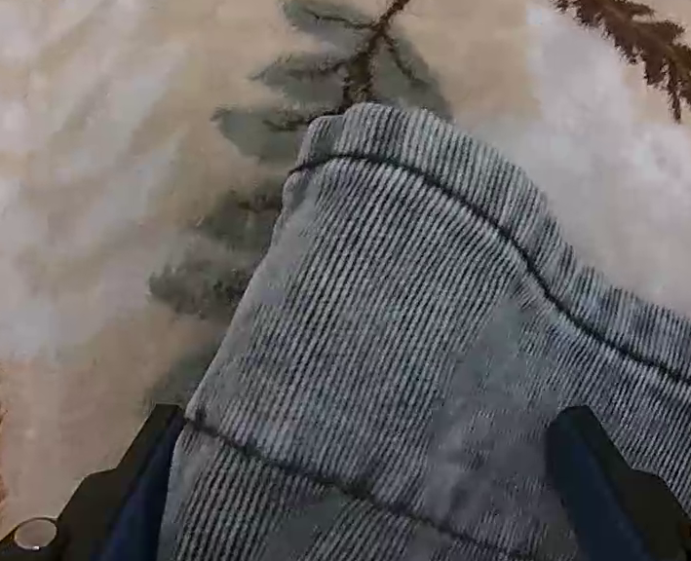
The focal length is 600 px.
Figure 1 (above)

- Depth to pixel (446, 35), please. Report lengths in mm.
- ~162 millimetres
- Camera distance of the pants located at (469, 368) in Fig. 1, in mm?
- ~114 millimetres
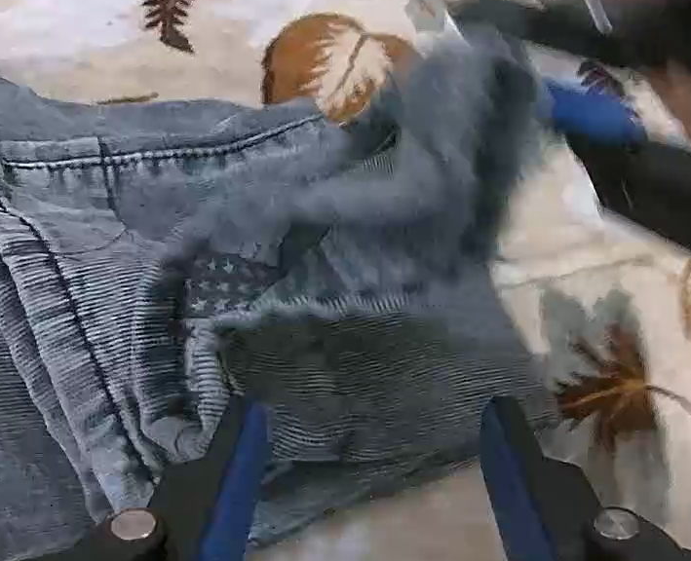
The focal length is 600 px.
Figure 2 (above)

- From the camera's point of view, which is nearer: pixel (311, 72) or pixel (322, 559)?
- Pixel (322, 559)
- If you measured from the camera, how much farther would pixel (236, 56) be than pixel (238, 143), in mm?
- ~108 millimetres
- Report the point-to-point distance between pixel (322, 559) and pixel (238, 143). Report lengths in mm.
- ~159 millimetres
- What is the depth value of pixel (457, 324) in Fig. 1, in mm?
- ~113 millimetres
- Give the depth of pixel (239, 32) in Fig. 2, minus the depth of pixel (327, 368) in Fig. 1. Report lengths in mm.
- 252 millimetres
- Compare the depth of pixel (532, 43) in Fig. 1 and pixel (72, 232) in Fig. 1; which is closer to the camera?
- Pixel (72, 232) in Fig. 1
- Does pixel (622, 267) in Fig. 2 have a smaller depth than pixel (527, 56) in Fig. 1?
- No
